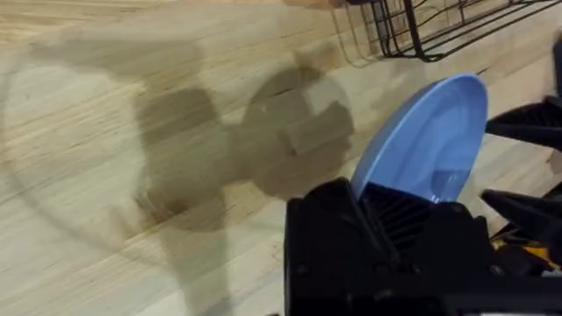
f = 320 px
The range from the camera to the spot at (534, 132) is 297 millimetres.
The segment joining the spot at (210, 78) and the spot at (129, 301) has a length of 286 millimetres.
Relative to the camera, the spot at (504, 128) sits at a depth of 309 millimetres.
